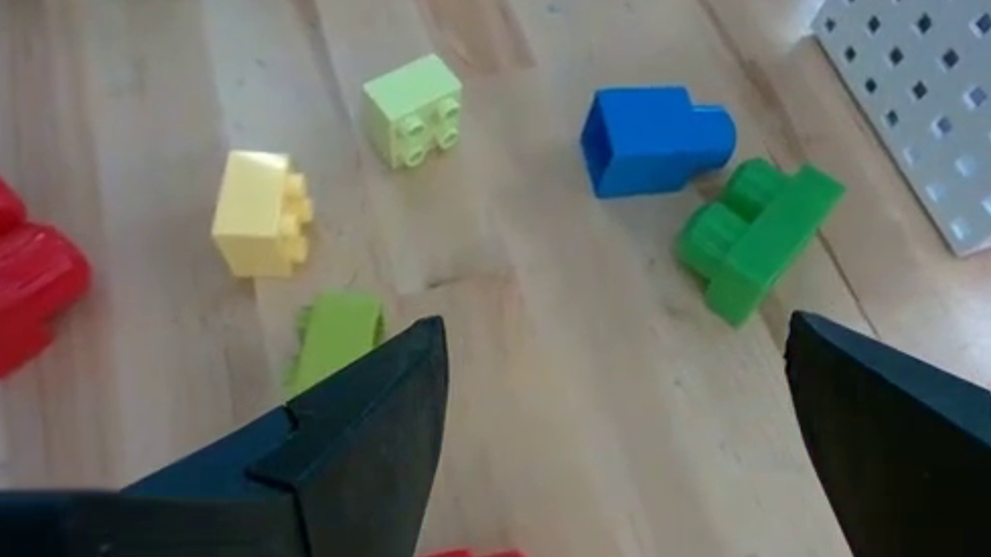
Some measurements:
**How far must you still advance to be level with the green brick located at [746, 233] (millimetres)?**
130 mm

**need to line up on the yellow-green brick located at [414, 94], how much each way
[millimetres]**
left by 69 mm, then up by 21 mm

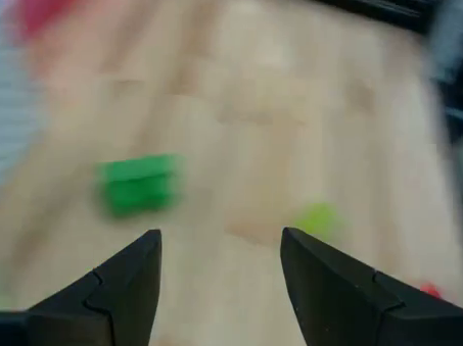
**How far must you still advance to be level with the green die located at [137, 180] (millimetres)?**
149 mm

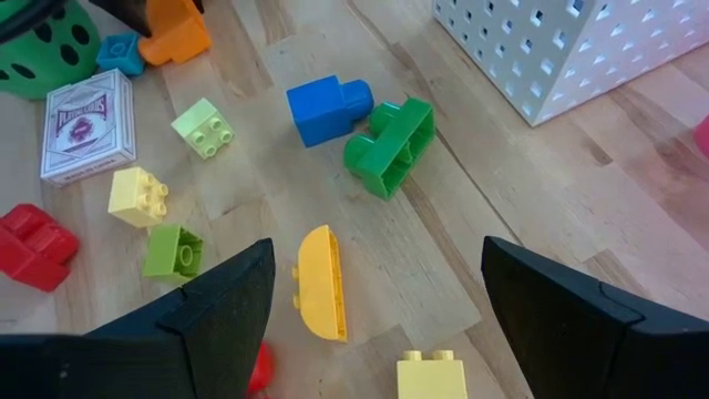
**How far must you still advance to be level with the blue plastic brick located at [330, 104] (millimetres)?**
161 mm

